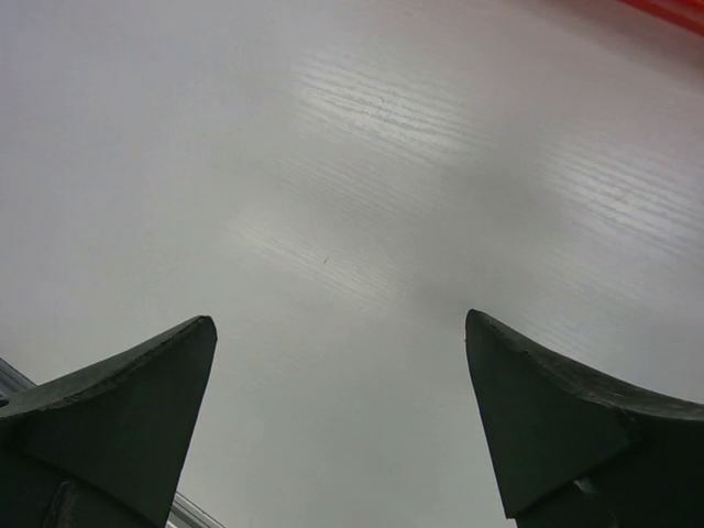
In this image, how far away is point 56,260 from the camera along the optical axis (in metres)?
0.416

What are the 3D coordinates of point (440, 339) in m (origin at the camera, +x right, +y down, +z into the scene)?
(0.057, 0.048, 0.288)

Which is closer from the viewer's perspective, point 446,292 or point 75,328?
point 446,292

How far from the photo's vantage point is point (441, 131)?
0.263 m

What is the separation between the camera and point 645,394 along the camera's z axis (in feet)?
0.263

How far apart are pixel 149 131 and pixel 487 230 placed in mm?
271

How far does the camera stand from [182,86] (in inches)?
12.78

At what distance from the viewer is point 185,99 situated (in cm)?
32.6

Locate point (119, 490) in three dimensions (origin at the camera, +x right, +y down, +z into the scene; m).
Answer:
(-0.049, 0.046, 0.089)

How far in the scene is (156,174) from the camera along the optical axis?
0.349 meters

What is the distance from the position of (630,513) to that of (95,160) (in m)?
0.425

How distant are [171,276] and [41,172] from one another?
0.171 m

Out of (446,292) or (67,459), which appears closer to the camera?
(67,459)

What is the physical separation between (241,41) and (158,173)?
123mm

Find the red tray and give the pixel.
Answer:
(670, 9)

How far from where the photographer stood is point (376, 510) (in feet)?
1.102

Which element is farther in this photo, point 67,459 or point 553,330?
point 553,330

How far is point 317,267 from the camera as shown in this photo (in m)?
0.311
